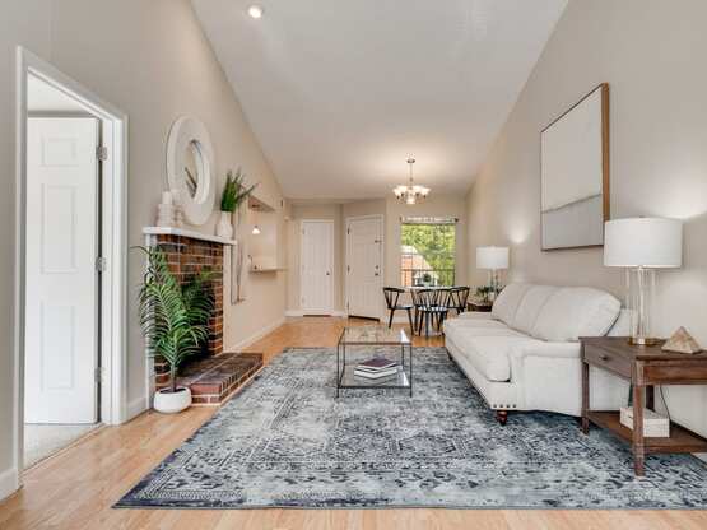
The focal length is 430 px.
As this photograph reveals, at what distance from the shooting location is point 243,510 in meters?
1.85

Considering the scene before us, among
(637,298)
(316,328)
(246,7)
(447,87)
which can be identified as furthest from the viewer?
(316,328)

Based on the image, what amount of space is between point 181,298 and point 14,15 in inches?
69.6

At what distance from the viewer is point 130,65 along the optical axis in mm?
3102

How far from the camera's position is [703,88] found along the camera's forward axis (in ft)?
7.44

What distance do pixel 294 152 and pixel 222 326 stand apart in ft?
9.91

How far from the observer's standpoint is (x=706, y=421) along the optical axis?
2.25 m

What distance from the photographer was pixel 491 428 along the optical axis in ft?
8.94

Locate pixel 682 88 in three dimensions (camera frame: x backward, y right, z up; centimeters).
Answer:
(-243, 191, 103)

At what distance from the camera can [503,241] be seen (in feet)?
19.0

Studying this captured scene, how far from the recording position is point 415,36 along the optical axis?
4347mm

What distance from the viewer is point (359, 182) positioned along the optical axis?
7.47m

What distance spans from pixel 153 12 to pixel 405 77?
102 inches

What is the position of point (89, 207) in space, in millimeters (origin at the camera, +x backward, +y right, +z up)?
(-2904, -1716, 379)

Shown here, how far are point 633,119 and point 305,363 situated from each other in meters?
3.60

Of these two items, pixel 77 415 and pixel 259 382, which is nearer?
pixel 77 415

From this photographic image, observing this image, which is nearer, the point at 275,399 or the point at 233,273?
the point at 275,399

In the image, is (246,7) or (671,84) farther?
(246,7)

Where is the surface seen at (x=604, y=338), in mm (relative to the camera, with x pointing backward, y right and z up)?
(-2648, 1575, -459)

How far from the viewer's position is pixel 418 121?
5651 mm

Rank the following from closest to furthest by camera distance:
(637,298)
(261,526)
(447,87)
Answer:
(261,526) < (637,298) < (447,87)

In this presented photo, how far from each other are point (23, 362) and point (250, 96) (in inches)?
158

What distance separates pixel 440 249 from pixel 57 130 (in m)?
6.35
